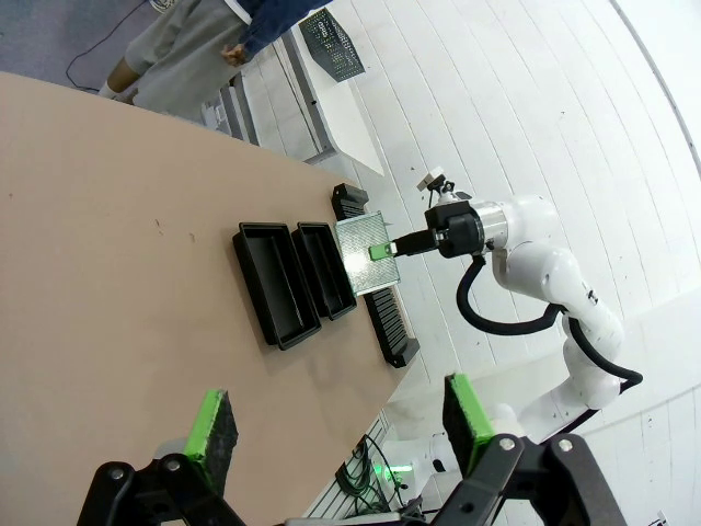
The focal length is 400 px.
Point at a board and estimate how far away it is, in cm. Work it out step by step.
Pixel: (364, 248)
Edge pixels: (356, 217), (377, 290)
Size in pixels = sqrt((377 - 356)^2 + (290 - 217)^2) = 76 px
Physical size: about 11.6 cm
Depth = focal length * physical size / size in pixels = 400 * 11.6 / 76 = 61.1 cm
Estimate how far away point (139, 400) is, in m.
0.329
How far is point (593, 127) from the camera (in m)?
1.761
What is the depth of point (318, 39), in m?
1.405
